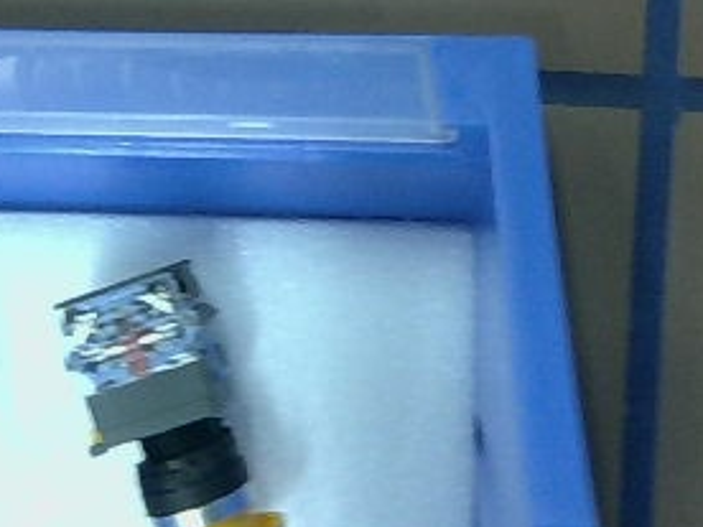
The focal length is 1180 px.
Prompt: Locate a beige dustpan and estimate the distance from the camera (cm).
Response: I can't answer that: there isn't a beige dustpan in the photo.

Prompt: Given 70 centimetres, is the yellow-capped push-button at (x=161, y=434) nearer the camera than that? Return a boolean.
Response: true

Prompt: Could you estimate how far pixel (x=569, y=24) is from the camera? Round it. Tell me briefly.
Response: 35 centimetres.

